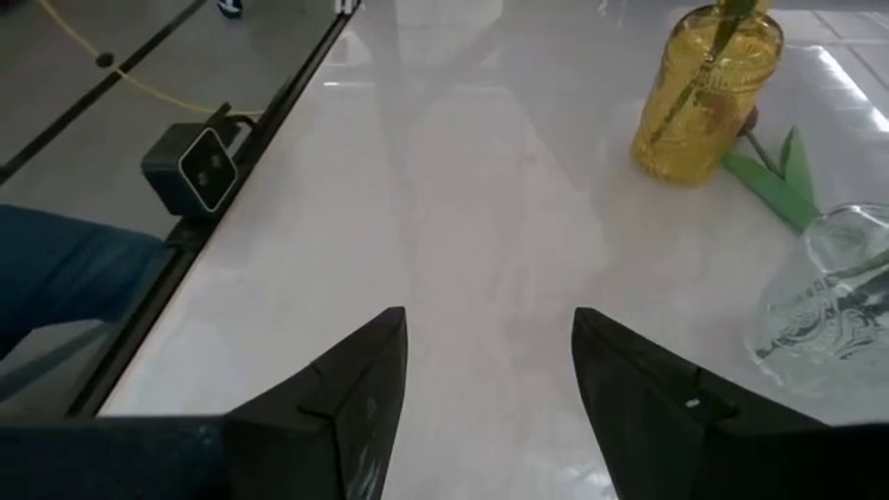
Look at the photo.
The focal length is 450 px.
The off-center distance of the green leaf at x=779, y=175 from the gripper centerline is 22.1 cm right.
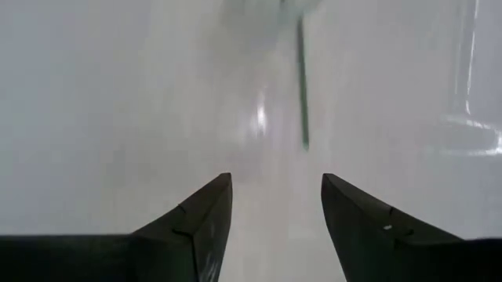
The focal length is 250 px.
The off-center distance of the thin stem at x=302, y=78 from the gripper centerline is 3.3 cm right.
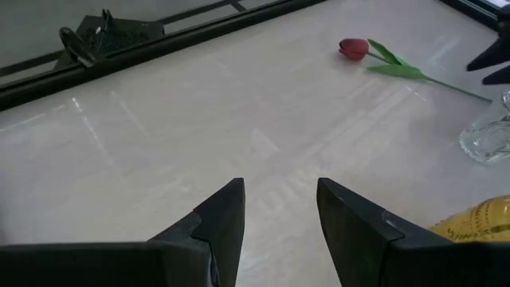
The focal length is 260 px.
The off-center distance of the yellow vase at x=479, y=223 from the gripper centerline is 15.8 cm right.
